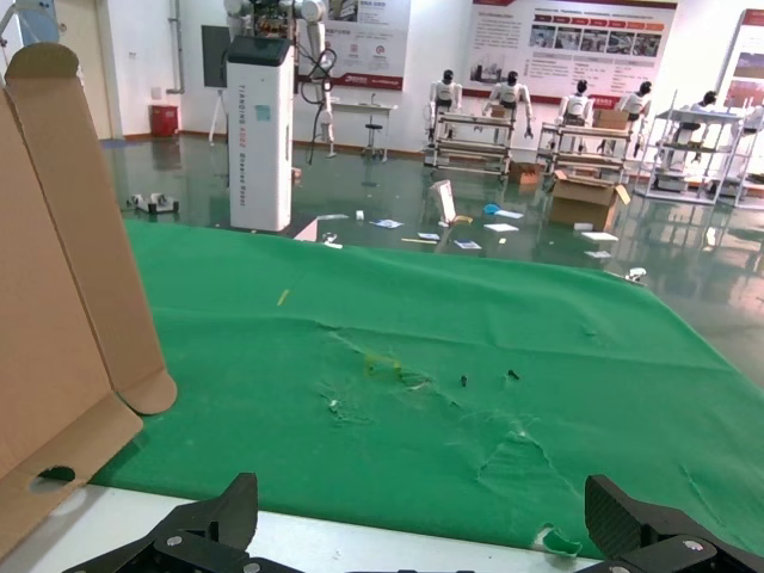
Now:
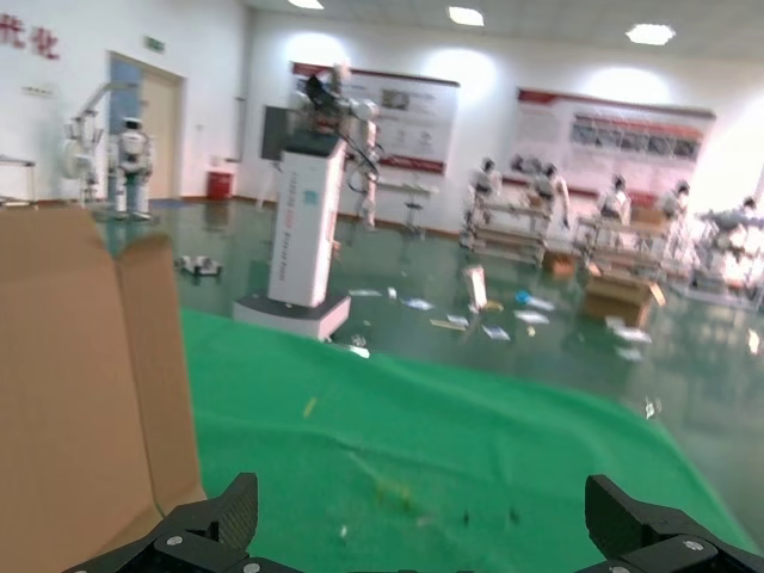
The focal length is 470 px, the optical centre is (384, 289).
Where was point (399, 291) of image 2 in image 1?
[366, 213]
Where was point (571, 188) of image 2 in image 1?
[533, 94]
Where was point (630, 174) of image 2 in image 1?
[592, 76]
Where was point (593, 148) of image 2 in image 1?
[554, 50]
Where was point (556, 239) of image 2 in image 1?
[521, 149]
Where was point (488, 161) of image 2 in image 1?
[447, 71]
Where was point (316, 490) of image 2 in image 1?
[299, 368]
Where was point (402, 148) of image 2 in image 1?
[356, 64]
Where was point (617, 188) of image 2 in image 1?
[580, 91]
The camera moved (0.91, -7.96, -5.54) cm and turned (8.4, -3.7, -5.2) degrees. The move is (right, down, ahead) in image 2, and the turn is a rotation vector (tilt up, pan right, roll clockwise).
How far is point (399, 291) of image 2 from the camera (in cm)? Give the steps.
In image 1: (366, 213)
Lens distortion: small
Without the rotation = (366, 213) rotated by (-8.4, 3.7, 5.2) degrees = (400, 283)
Parallax in y = 283 - 291 = -8 px, too small to triangulate
Estimated depth ≈ 447.0 cm
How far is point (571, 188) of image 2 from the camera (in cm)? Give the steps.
In image 1: (533, 94)
Lens distortion: small
Without the rotation = (533, 94) rotated by (-8.4, 3.7, 5.2) degrees = (573, 182)
Parallax in y = 182 - 188 = -6 px, too small to triangulate
Estimated depth ≈ 744.1 cm
